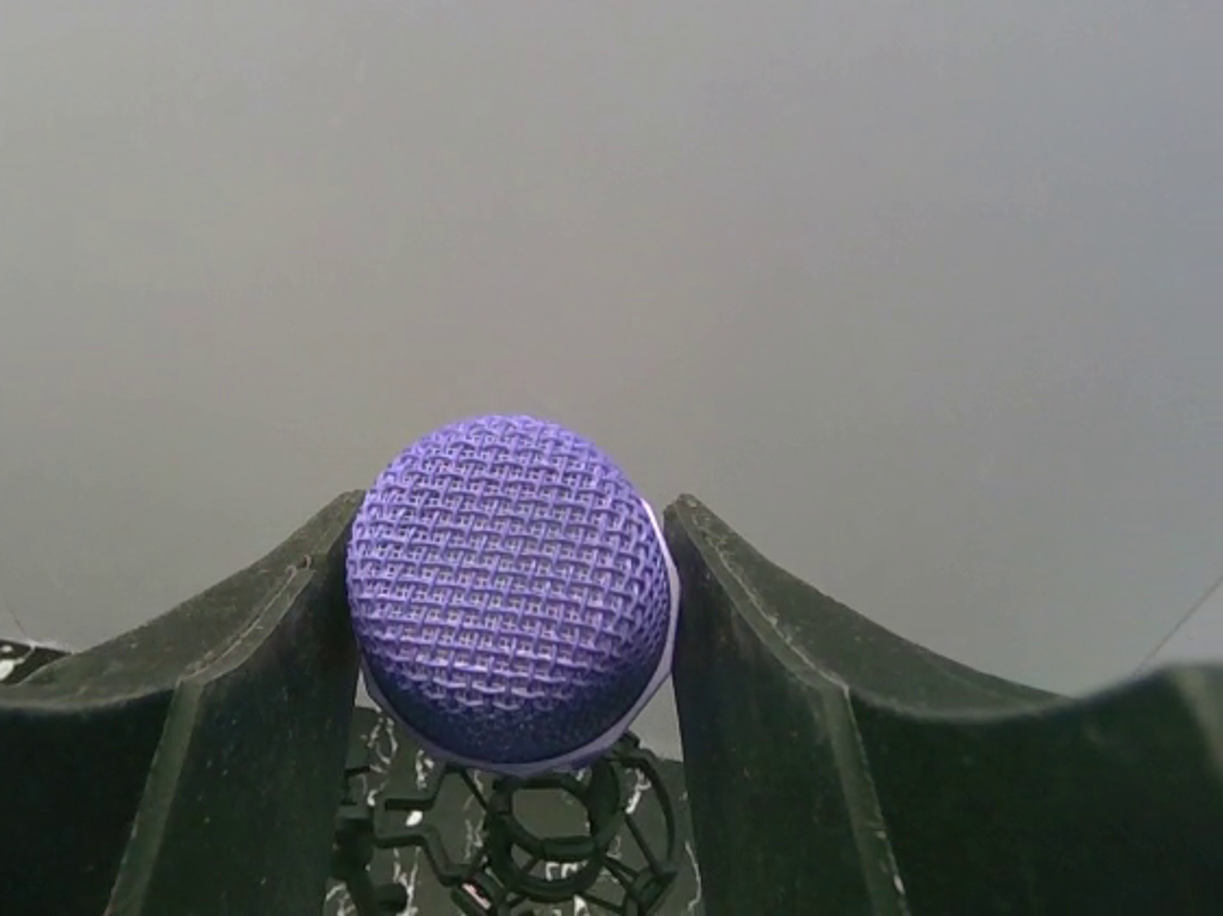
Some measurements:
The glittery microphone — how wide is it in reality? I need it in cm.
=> 4.5
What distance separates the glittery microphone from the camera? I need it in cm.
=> 11.5
